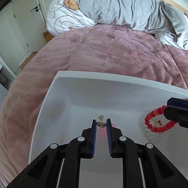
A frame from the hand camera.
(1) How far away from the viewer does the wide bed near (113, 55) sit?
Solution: ~0.302 metres
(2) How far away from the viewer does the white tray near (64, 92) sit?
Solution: ~0.159 metres
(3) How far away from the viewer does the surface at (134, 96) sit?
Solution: ~0.144 metres
